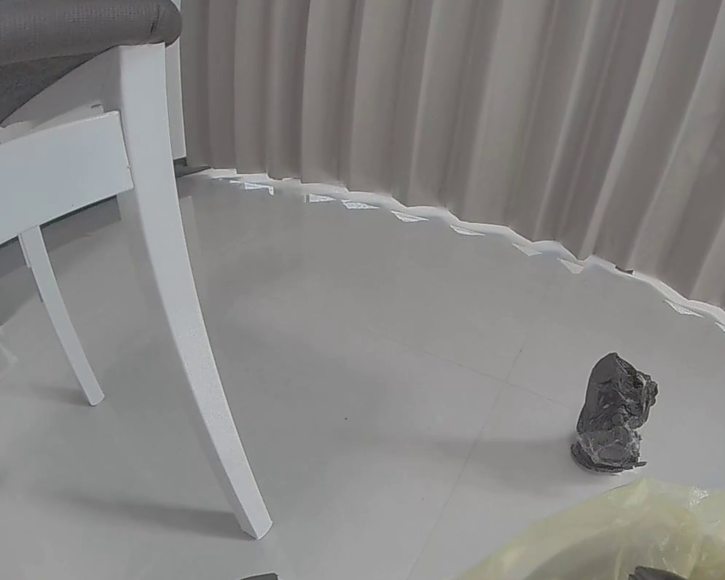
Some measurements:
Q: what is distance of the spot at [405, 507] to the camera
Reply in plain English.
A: It's 15.2 in away.
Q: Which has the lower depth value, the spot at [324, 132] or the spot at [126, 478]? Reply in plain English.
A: The nearer one is the spot at [126, 478].
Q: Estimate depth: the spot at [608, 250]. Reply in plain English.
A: Roughly 42.5 in.
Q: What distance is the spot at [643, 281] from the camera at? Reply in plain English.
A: Its depth is about 41.3 in.
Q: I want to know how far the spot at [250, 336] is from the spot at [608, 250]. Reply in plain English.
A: Estimated: 42.6 in.
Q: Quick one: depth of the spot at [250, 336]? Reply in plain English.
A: Depth: 27.4 in.
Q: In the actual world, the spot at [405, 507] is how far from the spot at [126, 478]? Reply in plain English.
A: Roughly 14.3 in in a straight line.
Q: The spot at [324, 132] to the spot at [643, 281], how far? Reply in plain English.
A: I get 49.9 in.
